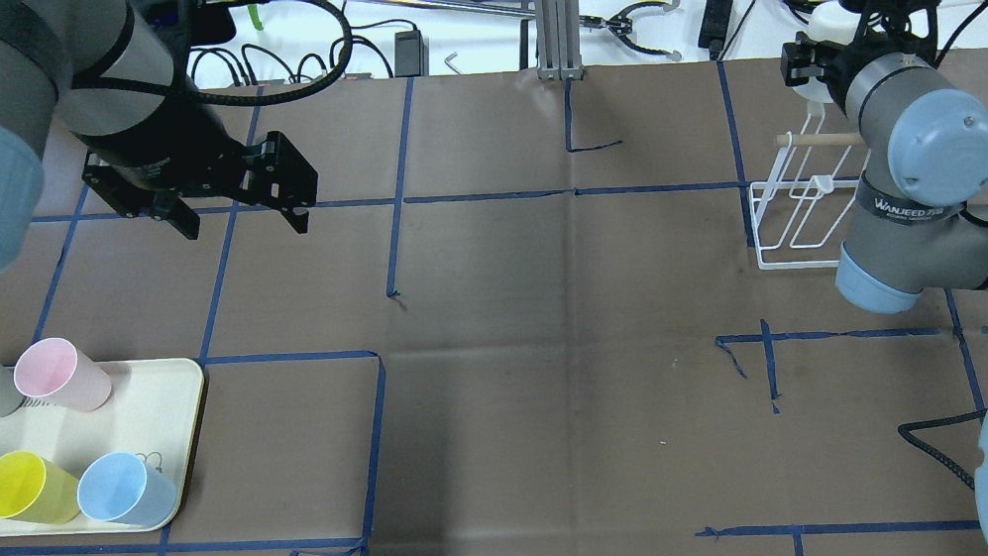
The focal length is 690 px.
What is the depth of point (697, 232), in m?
0.945
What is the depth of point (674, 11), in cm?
123.0
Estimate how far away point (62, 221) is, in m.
1.023
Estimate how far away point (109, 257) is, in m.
0.987
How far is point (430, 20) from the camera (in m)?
1.246
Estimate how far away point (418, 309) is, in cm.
91.8
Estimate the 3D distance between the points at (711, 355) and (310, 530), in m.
0.525
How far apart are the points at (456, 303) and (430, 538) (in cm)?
30.5
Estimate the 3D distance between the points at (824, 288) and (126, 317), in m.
0.936
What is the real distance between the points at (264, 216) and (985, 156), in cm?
88.3
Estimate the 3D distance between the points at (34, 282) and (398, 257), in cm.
52.6
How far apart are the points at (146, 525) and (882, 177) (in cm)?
84.8
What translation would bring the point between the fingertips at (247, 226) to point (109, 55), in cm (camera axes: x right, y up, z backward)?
2.3, 5.0, 21.1
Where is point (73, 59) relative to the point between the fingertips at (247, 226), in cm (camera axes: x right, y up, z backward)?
1.2, 4.2, 22.4
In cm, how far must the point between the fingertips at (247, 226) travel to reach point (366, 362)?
34.2
